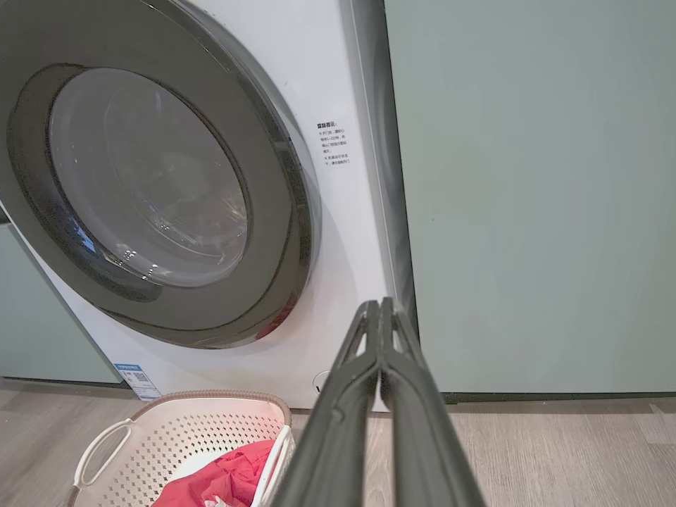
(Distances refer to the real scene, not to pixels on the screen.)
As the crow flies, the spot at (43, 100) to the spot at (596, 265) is 73.8 cm.
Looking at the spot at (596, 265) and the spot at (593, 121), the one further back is the spot at (596, 265).
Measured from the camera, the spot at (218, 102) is 37.7 cm away.
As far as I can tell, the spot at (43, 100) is 46.4 cm from the camera.
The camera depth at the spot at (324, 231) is 46.1 cm.
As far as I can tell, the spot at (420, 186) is 40.4 cm from the camera.
